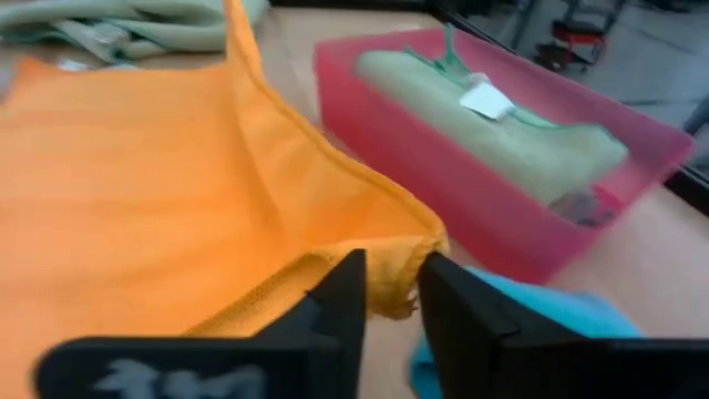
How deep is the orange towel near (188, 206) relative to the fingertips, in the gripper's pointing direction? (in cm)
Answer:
12.5
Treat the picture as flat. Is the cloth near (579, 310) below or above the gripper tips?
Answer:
below
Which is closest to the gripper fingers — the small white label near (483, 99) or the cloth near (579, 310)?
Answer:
cloth
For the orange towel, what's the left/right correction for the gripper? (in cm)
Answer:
12.3 to the left
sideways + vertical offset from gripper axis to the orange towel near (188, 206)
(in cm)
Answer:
12.3 to the left, 3.2 down
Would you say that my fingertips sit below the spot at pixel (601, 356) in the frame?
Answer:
no
